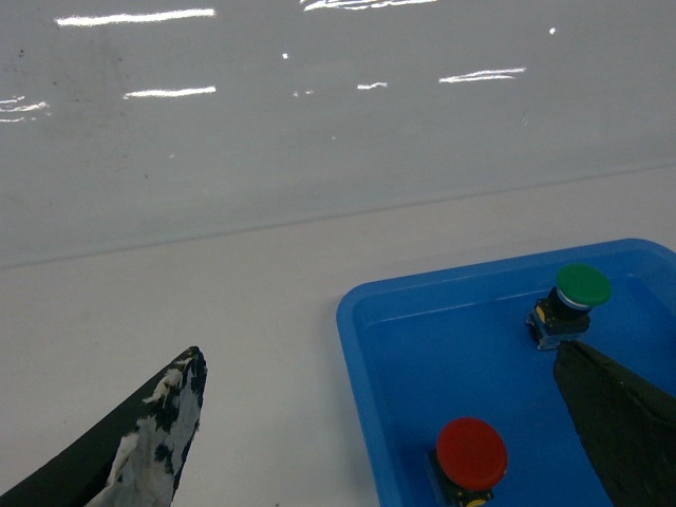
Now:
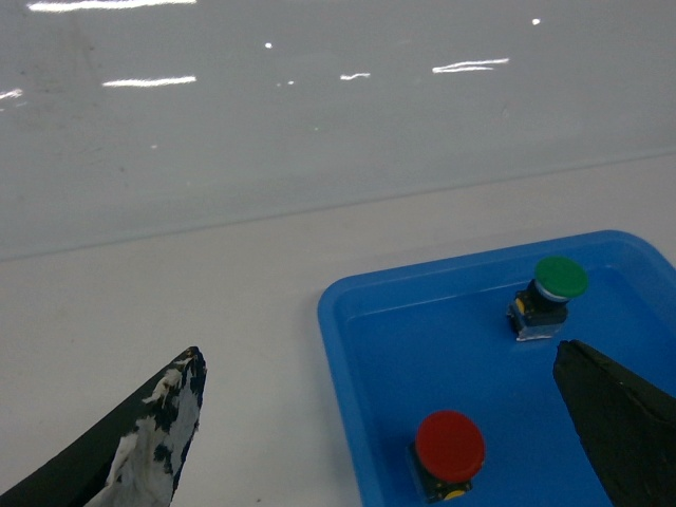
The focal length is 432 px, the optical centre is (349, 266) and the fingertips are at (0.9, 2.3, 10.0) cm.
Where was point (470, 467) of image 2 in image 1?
[493, 475]
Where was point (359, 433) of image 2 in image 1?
[378, 439]
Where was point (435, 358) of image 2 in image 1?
[455, 365]
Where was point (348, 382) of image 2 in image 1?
[367, 388]
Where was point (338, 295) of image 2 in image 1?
[357, 301]
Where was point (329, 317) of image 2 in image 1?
[347, 323]
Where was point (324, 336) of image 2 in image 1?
[344, 341]
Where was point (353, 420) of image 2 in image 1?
[372, 426]
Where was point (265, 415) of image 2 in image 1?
[282, 420]
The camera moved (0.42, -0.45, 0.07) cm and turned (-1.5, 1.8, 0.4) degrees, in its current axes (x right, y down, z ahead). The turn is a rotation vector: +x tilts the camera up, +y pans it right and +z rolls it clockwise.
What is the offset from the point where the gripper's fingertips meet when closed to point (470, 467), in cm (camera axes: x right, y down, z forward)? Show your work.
In image 1: (493, 475)
Lens distortion: small, but there's too little parallax to triangulate reliably
Depth ≈ 22.8 cm
Right of the camera = (x - centre x) × depth / focal length = (470 - 349) × 22.8 / 432 = 6.4 cm
Down from the camera = (y - centre y) × depth / focal length = (467 - 266) × 22.8 / 432 = 10.6 cm
From the fingertips = (right, down, depth) - fingertips = (6.4, 10.6, 22.8) - (0.9, 2.3, 10.0) = (5.5, 8.3, 12.8) cm
Is that point where the fingertips would close? no
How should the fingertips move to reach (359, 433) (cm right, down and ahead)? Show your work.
In image 1: (378, 439)
Lens distortion: small
Corrected for the turn = (378, 439) rotated by (1.5, -1.8, -0.4) degrees = (365, 426)
Disparity in y = 426 - 433 = -7 px, too small to triangulate
Depth ≈ 28.3 cm
Right of the camera = (x - centre x) × depth / focal length = (359 - 349) × 28.3 / 432 = 0.7 cm
Down from the camera = (y - centre y) × depth / focal length = (433 - 266) × 28.3 / 432 = 10.9 cm
From the fingertips = (right, down, depth) - fingertips = (0.7, 10.9, 28.3) - (0.9, 2.3, 10.0) = (-0.2, 8.6, 18.3) cm
Is that point where the fingertips would close? no
